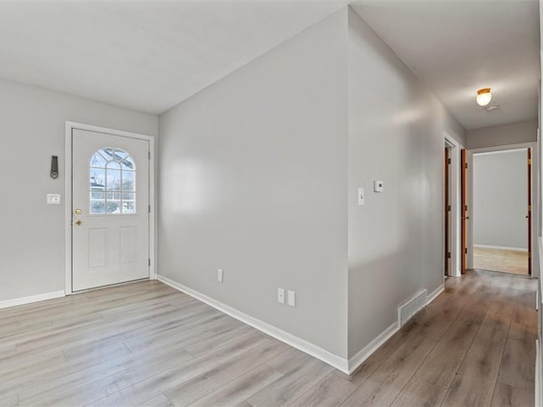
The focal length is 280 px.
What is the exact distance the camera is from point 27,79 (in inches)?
126

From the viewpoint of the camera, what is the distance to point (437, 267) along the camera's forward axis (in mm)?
3632

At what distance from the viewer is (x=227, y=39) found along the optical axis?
7.81ft

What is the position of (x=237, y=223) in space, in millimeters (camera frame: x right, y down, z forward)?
(-340, 198, 2870)

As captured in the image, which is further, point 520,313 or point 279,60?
point 520,313

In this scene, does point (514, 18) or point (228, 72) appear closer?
point (514, 18)

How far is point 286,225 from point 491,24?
2211 mm

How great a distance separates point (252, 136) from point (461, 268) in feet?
14.0

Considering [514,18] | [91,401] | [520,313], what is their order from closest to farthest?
[91,401] < [514,18] < [520,313]

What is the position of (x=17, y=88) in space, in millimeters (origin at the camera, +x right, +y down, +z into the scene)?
(-2876, -1308, 3265)

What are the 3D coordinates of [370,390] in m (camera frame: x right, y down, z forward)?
(0.61, 1.14, 1.72)

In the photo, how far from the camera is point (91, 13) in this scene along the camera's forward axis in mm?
2092

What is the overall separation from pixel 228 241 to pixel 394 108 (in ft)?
6.75

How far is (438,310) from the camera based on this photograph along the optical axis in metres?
3.01

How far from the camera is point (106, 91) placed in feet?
11.5

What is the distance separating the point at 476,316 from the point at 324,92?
2.70 meters

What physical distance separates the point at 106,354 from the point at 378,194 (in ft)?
8.04

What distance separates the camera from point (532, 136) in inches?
177

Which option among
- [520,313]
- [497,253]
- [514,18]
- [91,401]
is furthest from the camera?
[497,253]

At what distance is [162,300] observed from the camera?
11.1 feet

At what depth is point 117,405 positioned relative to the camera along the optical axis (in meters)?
1.63

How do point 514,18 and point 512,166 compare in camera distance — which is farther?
point 512,166

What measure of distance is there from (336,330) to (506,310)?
89.2 inches
